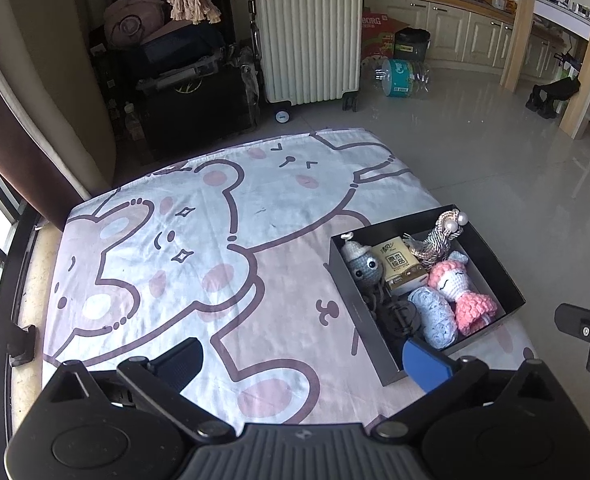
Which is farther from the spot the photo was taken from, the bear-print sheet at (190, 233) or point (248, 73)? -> point (248, 73)
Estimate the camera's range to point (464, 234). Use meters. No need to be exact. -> 0.38 meters
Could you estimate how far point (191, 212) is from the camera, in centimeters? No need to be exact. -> 50 centimeters
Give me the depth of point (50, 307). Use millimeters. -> 405 millimeters
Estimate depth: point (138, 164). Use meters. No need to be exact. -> 0.88 meters
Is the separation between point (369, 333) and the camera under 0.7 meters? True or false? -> true
